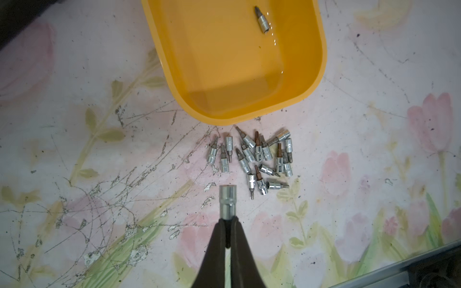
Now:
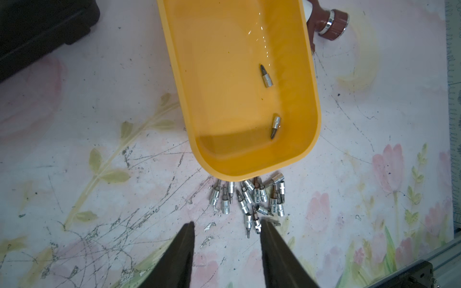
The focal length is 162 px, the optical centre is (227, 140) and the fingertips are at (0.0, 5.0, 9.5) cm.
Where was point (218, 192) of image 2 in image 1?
[216, 150]
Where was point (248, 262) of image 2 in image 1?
[254, 225]
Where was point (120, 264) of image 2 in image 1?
[123, 220]
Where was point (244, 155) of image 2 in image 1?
[242, 109]
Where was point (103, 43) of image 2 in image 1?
[86, 2]
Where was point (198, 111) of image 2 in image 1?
[187, 64]
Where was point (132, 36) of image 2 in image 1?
out of view
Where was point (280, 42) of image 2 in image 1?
out of view
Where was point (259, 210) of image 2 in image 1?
[263, 169]
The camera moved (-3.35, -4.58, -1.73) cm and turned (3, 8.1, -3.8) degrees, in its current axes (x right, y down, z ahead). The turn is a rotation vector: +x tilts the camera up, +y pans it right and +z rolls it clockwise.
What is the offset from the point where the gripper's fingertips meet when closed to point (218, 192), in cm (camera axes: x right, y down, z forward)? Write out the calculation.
Same point in image 1: (216, 150)
Lens distortion: small, but non-square pixels can throw off triangulation
Depth ≈ 22.2 cm
Right of the camera ≈ -1.2 cm
Down from the camera ≈ 6.7 cm
Offset = (right, down, depth) - fingertips = (-1.2, 6.7, 22.2) - (0.0, 5.0, 9.5) = (-1.2, 1.7, 12.7) cm
If I closed now, would that point be between the fingertips? no
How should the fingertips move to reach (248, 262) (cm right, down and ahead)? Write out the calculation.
Same point in image 1: (254, 225)
Lens distortion: small, but non-square pixels can throw off triangulation
Depth ≈ 24.4 cm
Right of the camera ≈ 3.1 cm
Down from the camera ≈ 17.3 cm
Offset = (right, down, depth) - fingertips = (3.1, 17.3, 24.4) - (0.0, 5.0, 9.5) = (3.1, 12.3, 14.9) cm
If I closed now, would that point be between the fingertips? no
